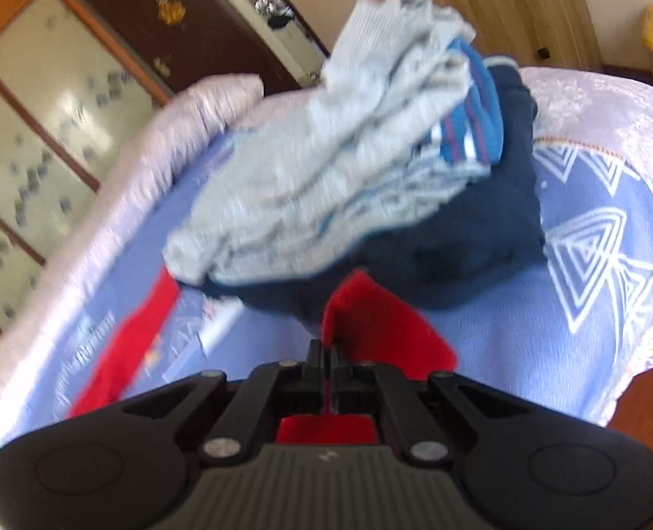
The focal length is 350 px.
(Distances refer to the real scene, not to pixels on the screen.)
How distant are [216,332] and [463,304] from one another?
241 millimetres

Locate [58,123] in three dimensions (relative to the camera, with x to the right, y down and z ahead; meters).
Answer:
(-1.641, -0.871, 1.564)

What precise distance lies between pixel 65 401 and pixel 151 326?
0.348m

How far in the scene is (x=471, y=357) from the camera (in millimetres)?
174

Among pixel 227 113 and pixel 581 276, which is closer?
pixel 581 276

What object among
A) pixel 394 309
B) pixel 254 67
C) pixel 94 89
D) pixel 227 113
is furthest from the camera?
pixel 254 67

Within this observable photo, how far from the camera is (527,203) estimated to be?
0.185 m

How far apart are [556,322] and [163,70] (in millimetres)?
2457

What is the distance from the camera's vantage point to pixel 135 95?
1.777 metres

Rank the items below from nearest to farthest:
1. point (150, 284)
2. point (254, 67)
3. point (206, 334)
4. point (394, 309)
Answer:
point (394, 309)
point (206, 334)
point (150, 284)
point (254, 67)

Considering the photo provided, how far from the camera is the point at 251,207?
0.240 metres

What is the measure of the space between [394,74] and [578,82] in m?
0.238

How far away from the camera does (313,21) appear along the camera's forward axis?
5.251 ft

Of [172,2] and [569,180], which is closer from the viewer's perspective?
[569,180]

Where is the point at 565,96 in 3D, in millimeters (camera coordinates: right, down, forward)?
(224, -159, 247)

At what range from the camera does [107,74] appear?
5.326ft

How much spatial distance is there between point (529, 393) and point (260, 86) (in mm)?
955

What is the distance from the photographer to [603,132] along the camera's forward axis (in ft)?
0.653

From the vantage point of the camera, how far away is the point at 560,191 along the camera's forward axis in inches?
7.80

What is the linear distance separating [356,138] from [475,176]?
0.076m

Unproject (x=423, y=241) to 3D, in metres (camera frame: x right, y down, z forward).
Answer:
(0.058, -0.014, 0.205)

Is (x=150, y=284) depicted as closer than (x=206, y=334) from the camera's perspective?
No

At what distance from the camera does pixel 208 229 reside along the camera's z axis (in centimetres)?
25.5
